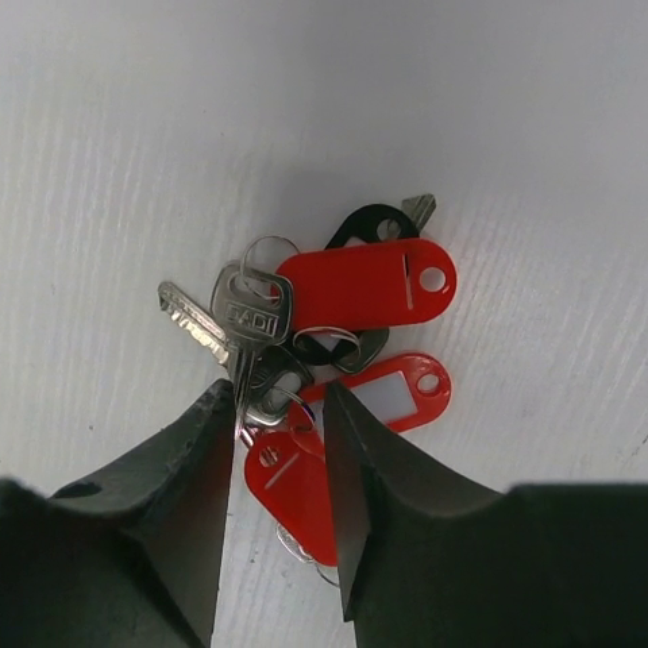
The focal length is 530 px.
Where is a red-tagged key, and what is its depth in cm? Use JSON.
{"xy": [397, 282], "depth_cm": 13.6}
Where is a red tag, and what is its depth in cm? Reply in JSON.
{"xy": [407, 388], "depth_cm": 15.1}
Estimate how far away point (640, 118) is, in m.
0.125
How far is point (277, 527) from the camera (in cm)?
17.3
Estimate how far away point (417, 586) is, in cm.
5.7
